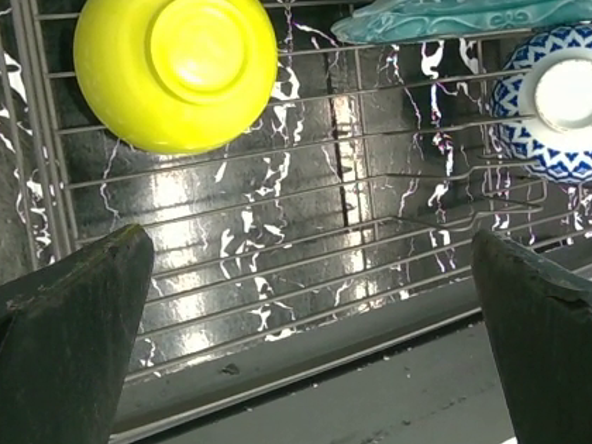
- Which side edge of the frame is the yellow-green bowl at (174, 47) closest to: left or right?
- left
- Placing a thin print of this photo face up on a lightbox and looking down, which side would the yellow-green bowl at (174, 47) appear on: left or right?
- left
